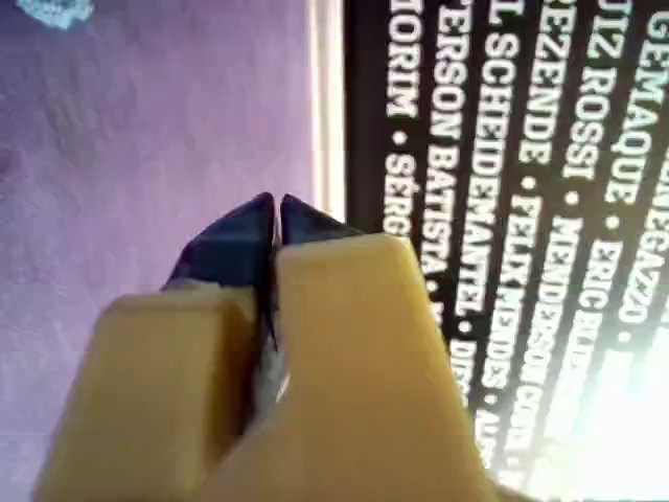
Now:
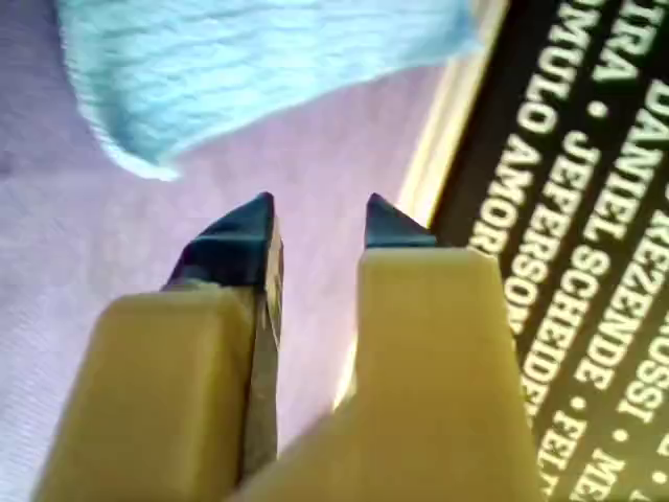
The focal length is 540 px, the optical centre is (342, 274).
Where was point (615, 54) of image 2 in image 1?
out of view
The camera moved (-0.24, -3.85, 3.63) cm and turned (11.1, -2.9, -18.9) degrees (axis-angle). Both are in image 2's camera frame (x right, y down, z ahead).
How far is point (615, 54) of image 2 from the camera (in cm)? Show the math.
Match in image 1: out of view, so can't triangulate
Depth by eye ≈ 41.4 cm
